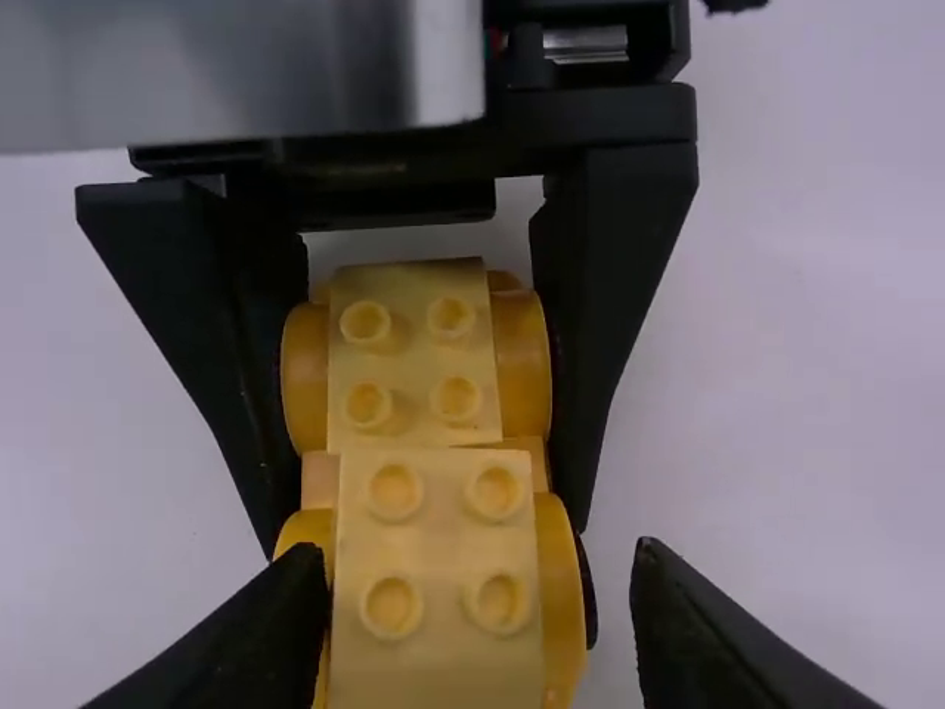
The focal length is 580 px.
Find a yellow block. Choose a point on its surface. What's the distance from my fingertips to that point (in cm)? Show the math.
Where the fingertips would meet: pixel (478, 573), depth ≈ 9.5 cm
Yellow block: pixel (437, 604), depth ≈ 8.9 cm
Ahead = object depth - fingertip depth = 8.9 - 9.5 = -0.6 cm
Right of the fingertips ≈ -0.6 cm
Down from the fingertips ≈ 0.3 cm
Distance = √(ahead² + right² + down²) = √((-0.6)² + (-0.6)² + 0.3²) = 0.9 cm
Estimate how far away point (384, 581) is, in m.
0.09
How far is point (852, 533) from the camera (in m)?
0.14
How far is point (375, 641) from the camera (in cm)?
8.6
